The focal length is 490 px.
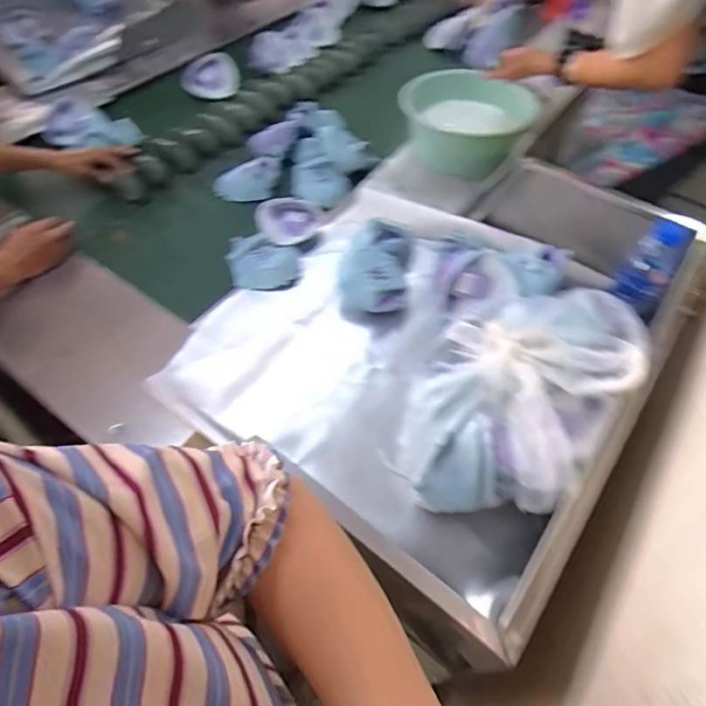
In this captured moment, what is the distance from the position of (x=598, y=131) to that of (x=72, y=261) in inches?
46.80

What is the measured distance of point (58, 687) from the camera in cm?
17.6

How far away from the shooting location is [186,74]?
1.454m

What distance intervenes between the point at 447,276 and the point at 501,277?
0.317ft

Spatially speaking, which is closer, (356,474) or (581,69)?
(356,474)

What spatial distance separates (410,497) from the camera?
0.684 metres

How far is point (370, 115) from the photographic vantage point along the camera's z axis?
160.7 cm

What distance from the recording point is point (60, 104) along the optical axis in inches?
52.22

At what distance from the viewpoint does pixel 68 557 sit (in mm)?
211

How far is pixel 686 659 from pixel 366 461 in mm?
459

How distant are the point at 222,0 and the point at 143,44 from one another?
42.7cm

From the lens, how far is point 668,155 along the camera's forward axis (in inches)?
41.13

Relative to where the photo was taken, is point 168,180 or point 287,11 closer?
point 168,180

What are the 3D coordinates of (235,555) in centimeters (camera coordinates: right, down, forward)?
(-6.5, 11.2, 27.1)

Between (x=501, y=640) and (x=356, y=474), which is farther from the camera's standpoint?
(x=356, y=474)

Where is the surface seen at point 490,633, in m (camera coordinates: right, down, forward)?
(0.121, 0.246, 0.429)

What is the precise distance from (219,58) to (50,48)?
59.1 centimetres

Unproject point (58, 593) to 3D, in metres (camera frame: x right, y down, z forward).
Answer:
(-0.120, 0.098, 0.200)

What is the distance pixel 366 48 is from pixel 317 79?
0.178 m

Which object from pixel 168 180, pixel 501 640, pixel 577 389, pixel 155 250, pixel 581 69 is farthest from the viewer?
pixel 168 180

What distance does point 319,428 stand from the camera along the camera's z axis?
77.5 cm

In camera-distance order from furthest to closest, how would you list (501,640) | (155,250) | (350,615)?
(155,250) > (501,640) > (350,615)

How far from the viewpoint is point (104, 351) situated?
98.8 centimetres
